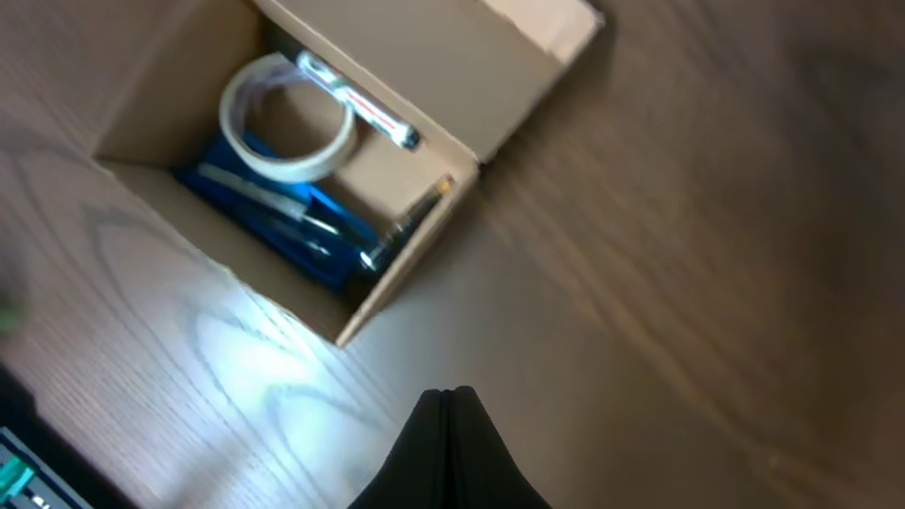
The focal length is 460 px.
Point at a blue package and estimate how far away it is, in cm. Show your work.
Position in the image: (325, 253)
Edges: (205, 152), (358, 264)
Size in the image = √((358 − 205)² + (264 − 152)²) = 190 px
Real size ≈ 14.8 cm
Distance from the camera = focal length × real size ÷ size in the image = 460 × 14.8 ÷ 190 = 35.8 cm
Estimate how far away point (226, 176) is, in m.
0.33
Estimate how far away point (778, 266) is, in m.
0.34
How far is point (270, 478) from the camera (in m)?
0.38
